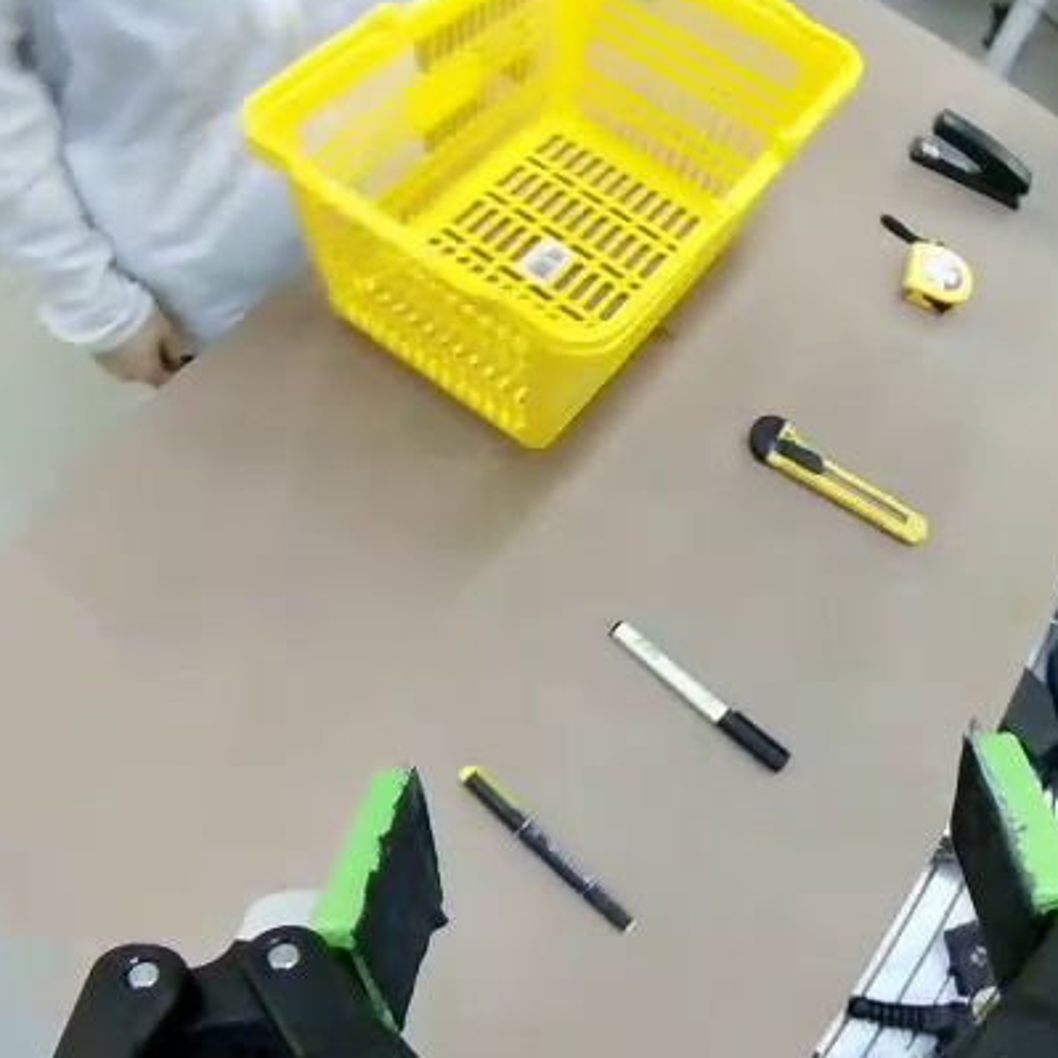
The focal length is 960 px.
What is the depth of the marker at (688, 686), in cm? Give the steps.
Physical size ≈ 13.6 cm
Edges: (614, 626), (782, 763)
Apparent size = √((782 − 614)² + (763 − 626)²) = 217 px
Depth = focal length × physical size / apparent size = 960 × 13.6 / 217 = 60.2 cm
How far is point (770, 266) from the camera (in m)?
0.756
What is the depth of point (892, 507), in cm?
66.7
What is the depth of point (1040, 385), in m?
0.764
